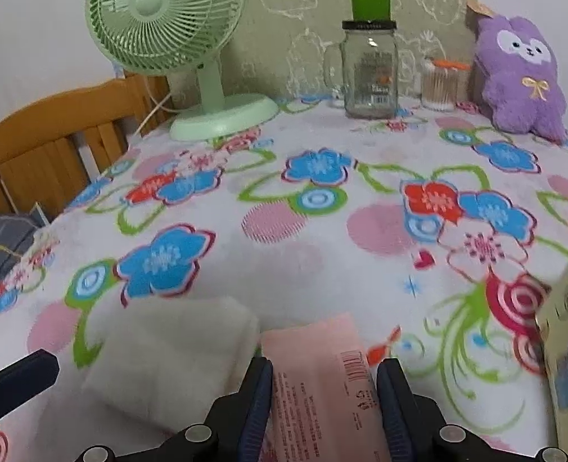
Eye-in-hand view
1. Checking: how far is the spot at (x=305, y=175) from the spot at (x=428, y=256), in cm? Answer in a sentence.
The vector from the spot at (x=305, y=175) to the spot at (x=428, y=256) has a length of 15.5 cm.
2. please estimate depth for the spot at (x=490, y=429)
Use cm. Answer in a sentence.
Along the camera's viewing axis, the spot at (x=490, y=429) is 12.0 cm out.
3. What distance separates the spot at (x=428, y=256) from the camera, in cm? Answer in a sentence.
Relative to the camera, the spot at (x=428, y=256) sits at a depth of 22.0 cm.
4. Compute the depth of the spot at (x=305, y=175) in camera coordinates. Use cm. Answer in a sentence.
Looking through the camera, the spot at (x=305, y=175) is about 33.6 cm away.
5. Is the spot at (x=197, y=316) farther from the camera than the spot at (x=297, y=164), or is it the other way around? Answer in a sentence.
Measured from the camera, the farther of the spot at (x=197, y=316) and the spot at (x=297, y=164) is the spot at (x=297, y=164).
6. What's farther from the viewpoint: the spot at (x=111, y=345) or the spot at (x=73, y=331)? Answer in a sentence.
Of the pair the spot at (x=111, y=345) and the spot at (x=73, y=331), the one farther out is the spot at (x=73, y=331).
